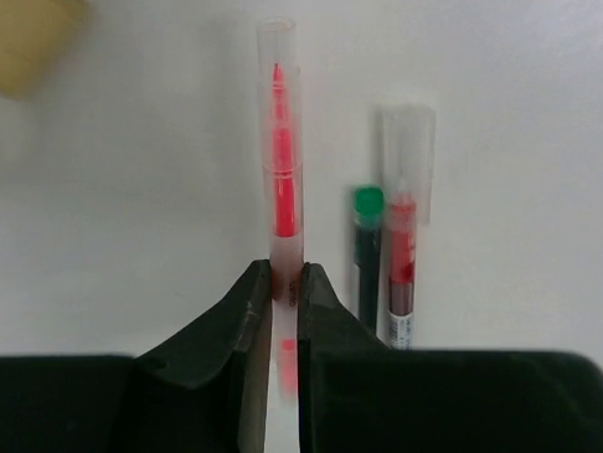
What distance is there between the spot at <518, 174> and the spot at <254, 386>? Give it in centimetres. 10.8 cm
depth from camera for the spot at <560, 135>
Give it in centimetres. 14.4 cm
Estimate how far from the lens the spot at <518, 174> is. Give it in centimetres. 15.4 cm
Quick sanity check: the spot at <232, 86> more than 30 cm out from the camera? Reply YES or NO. NO
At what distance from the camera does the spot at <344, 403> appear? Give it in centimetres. 3.2 cm
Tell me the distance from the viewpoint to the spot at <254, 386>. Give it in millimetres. 97 mm
